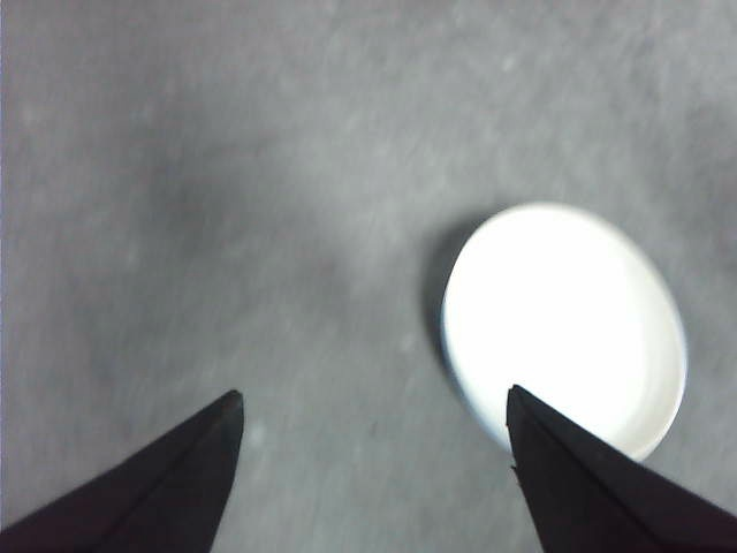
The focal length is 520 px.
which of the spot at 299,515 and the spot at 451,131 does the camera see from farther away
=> Between the spot at 451,131 and the spot at 299,515, the one that lies farther from the camera is the spot at 451,131.
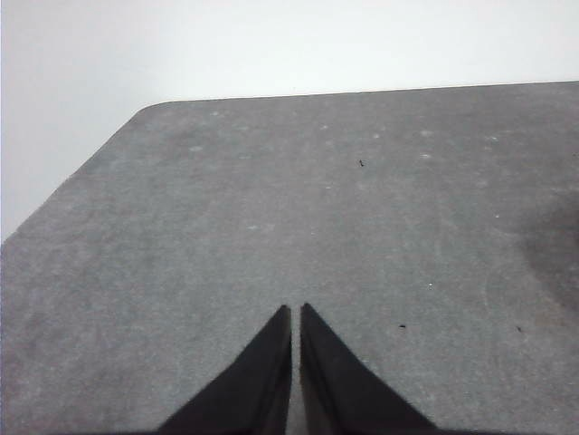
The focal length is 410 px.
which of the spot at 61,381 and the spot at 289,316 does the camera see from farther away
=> Between the spot at 289,316 and the spot at 61,381, the one that lies farther from the camera is the spot at 61,381.
